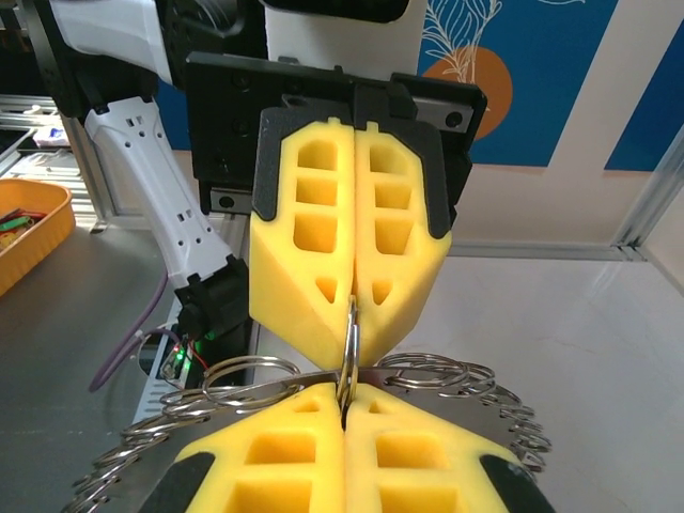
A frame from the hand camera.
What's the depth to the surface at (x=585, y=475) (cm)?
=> Close to 46.4 centimetres.
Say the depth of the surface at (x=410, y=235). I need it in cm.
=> About 10.7 centimetres from the camera.
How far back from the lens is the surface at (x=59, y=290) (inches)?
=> It's roughly 23.9 inches from the lens.
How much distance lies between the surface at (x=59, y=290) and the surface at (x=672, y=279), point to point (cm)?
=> Close to 103.5 centimetres.
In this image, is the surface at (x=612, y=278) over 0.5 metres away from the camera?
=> yes
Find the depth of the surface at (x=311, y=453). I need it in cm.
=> The camera is 7.2 centimetres from the surface at (x=311, y=453).
